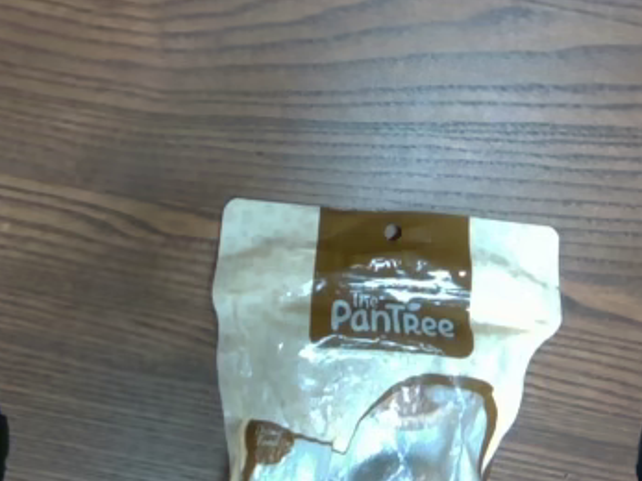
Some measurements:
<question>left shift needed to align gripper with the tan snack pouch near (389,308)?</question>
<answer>no</answer>
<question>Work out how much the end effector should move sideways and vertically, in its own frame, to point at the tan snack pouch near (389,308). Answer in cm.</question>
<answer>right: 3.3 cm, down: 7.8 cm</answer>
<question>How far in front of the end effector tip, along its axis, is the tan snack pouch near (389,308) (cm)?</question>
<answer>~14.6 cm</answer>
